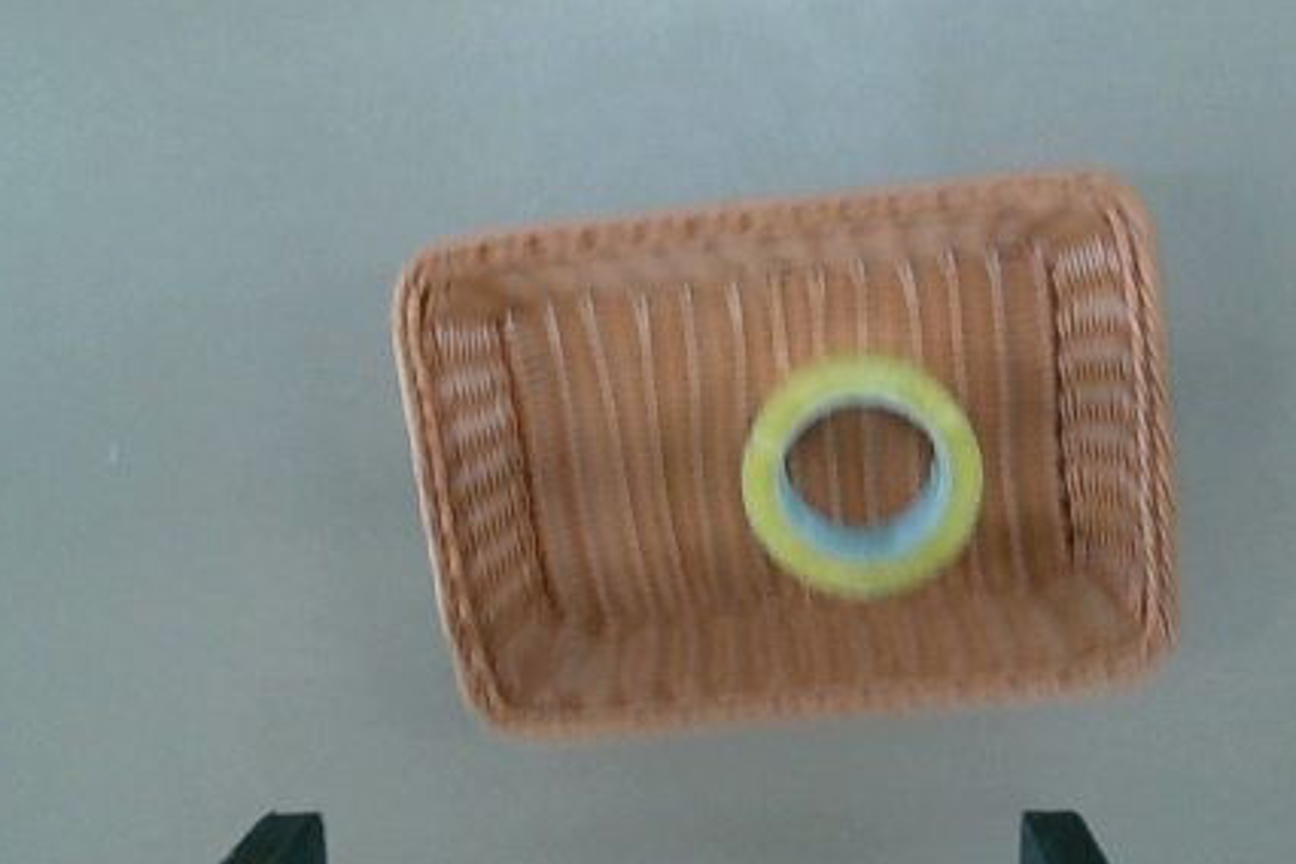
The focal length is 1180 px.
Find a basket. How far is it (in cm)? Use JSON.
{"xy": [500, 533], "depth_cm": 58.1}
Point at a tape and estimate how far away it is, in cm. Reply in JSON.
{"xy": [859, 579], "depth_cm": 56.1}
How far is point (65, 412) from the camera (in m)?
0.610
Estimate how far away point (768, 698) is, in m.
0.561
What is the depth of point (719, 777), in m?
0.634
